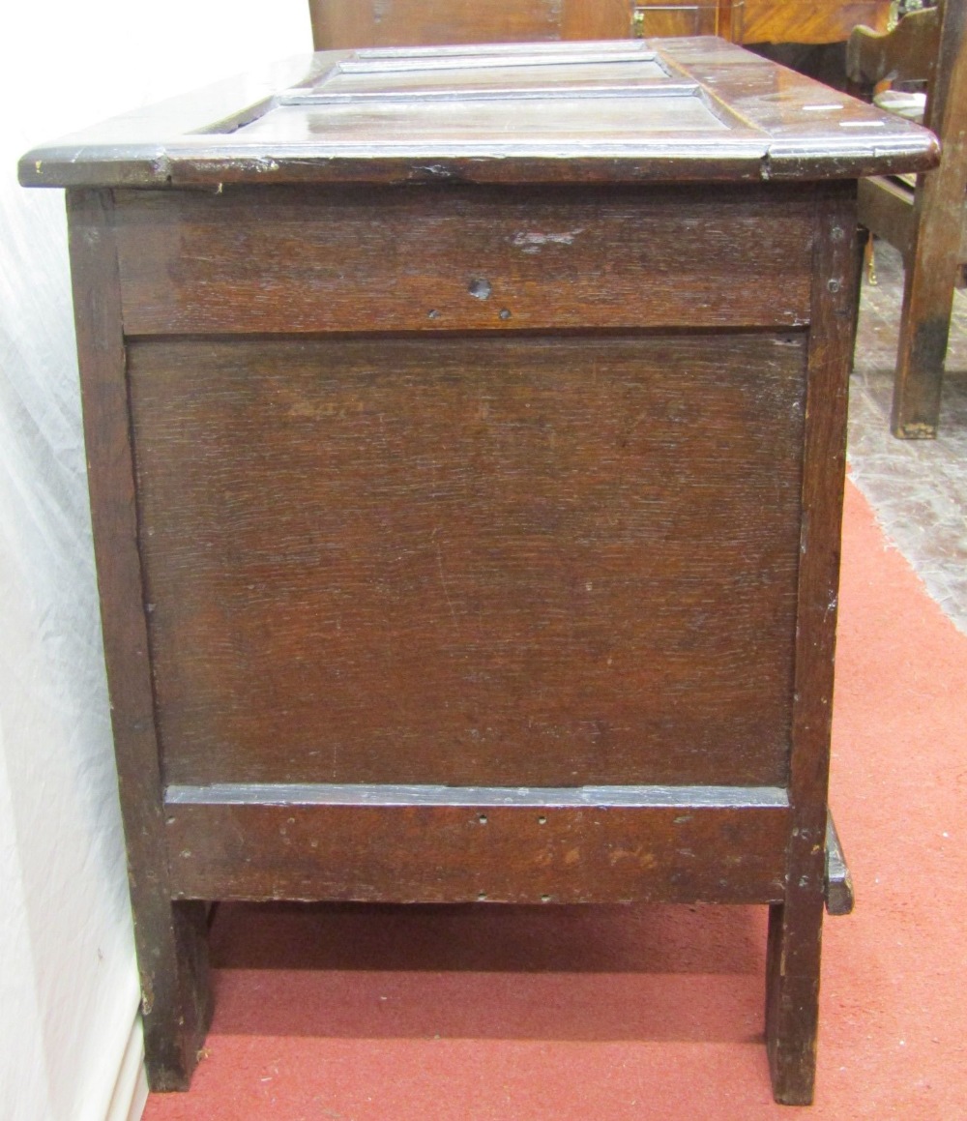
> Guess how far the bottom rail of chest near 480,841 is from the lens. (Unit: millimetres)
Around 1430 millimetres.
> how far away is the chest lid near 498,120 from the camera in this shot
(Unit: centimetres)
Around 143.0 centimetres.
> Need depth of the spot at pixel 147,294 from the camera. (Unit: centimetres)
Around 131.7 centimetres.
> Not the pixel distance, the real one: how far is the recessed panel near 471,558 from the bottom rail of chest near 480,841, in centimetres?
Around 20.1 centimetres.
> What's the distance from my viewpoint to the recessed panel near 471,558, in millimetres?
Around 1372 millimetres.
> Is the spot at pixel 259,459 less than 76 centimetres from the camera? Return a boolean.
False
